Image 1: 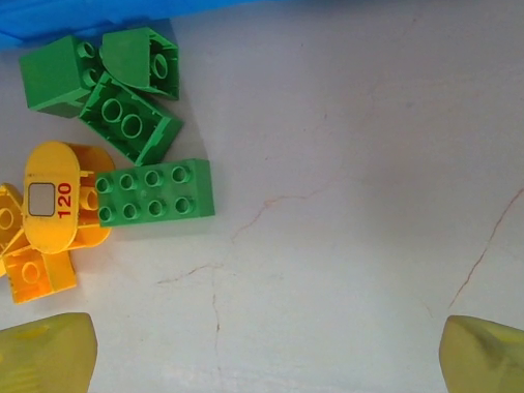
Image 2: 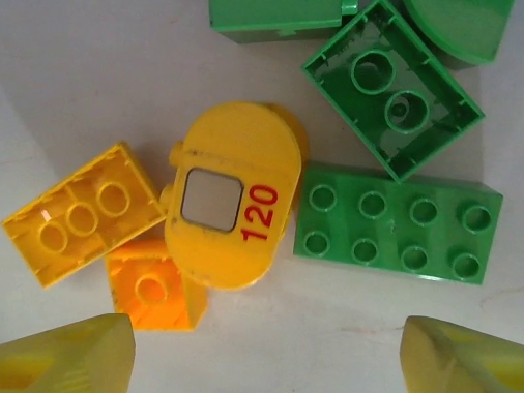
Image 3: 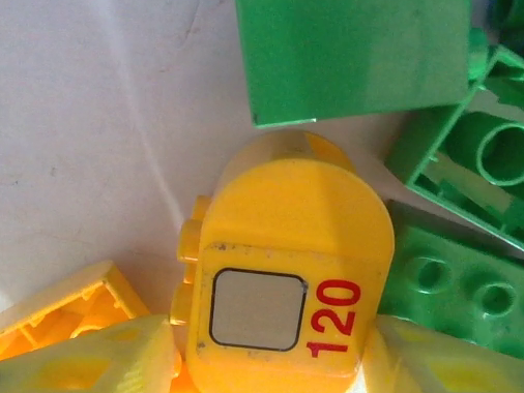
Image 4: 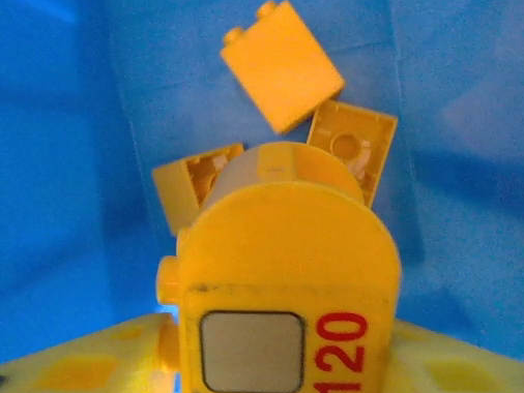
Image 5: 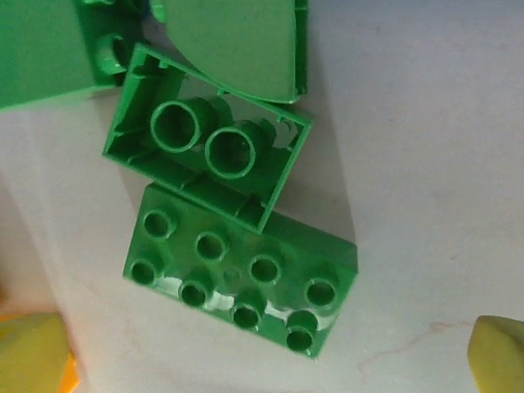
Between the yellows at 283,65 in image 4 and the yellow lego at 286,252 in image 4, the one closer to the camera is the yellow lego.
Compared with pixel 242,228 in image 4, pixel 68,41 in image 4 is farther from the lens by 8.4 cm.
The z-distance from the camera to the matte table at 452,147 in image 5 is 11.2 cm.
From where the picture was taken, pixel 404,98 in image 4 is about 17.2 cm away.
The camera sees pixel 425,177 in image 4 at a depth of 16.4 cm.
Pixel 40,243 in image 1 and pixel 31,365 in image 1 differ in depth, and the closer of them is pixel 31,365 in image 1.
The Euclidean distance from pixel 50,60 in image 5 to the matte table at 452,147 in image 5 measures 10.6 cm.
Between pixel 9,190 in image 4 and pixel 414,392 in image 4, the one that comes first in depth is pixel 414,392 in image 4.
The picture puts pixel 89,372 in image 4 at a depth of 7.3 cm.
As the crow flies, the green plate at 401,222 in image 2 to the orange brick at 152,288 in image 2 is 9.4 cm.
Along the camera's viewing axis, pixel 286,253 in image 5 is 11.1 cm out.
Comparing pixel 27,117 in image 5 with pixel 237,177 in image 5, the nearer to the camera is pixel 237,177 in image 5.
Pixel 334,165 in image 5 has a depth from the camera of 12.0 cm.
